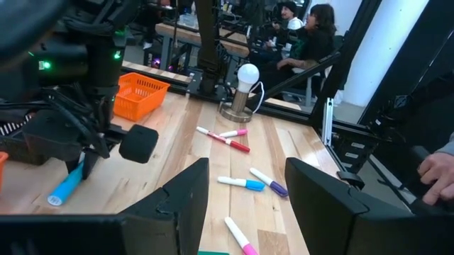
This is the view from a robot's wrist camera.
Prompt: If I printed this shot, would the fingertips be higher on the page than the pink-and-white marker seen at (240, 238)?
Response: yes

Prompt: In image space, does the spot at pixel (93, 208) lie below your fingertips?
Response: yes

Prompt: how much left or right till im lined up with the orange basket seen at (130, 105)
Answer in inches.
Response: left: 8.6 in

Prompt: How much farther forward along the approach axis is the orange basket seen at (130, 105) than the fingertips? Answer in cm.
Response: 37.5 cm

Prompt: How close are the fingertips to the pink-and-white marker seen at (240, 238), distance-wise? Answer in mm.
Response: 239 mm

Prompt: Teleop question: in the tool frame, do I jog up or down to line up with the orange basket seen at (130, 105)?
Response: down

